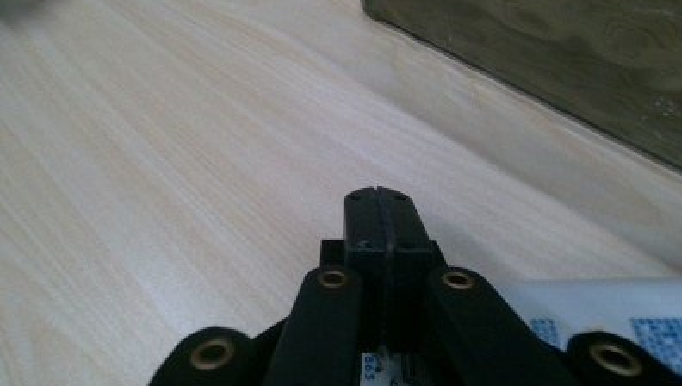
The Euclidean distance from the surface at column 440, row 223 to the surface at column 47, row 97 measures 20.4 cm.
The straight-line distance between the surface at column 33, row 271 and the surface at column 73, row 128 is 6.9 cm.
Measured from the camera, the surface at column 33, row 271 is 15.0 cm away.
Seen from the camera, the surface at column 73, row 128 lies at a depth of 17.8 cm.
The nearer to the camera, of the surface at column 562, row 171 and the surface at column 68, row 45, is the surface at column 562, row 171.
